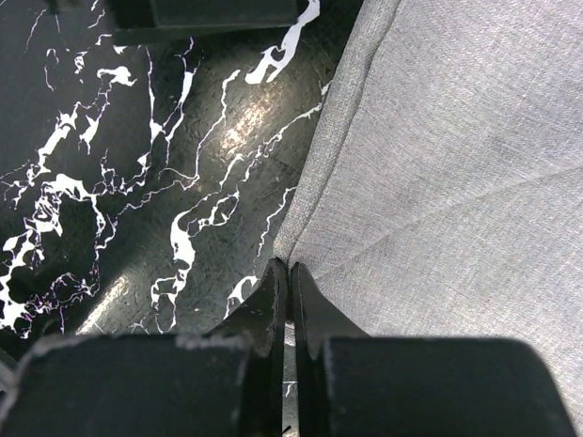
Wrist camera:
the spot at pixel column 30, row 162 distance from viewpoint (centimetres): 23.1
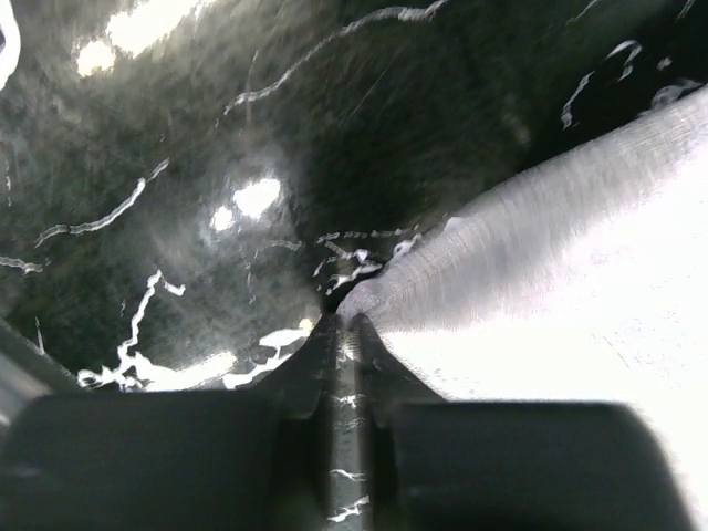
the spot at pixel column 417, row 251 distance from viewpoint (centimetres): 13.5
